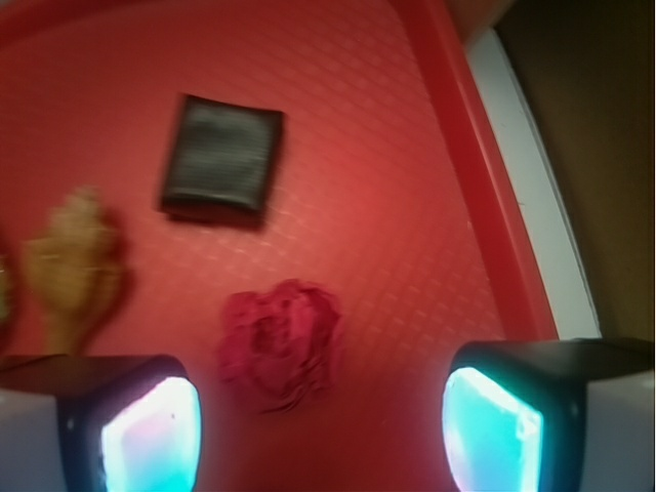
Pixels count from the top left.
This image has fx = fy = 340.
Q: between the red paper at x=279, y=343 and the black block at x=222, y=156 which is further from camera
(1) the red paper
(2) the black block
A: (2) the black block
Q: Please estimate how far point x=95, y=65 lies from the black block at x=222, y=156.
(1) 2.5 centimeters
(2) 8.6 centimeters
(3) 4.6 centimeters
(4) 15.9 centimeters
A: (2) 8.6 centimeters
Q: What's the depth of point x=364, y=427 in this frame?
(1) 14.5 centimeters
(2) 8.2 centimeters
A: (1) 14.5 centimeters
